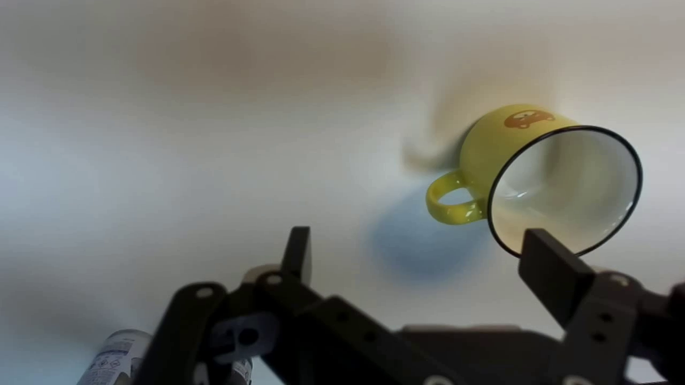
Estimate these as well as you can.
| distance to the point at column 84, row 363 minus distance to the point at column 522, row 352 | 12.9 in. |
| Euclidean the point at column 84, row 363–the point at column 522, row 352 | 18.8 in. |
| the point at column 29, row 39 depth from viewpoint | 10.7 in. |
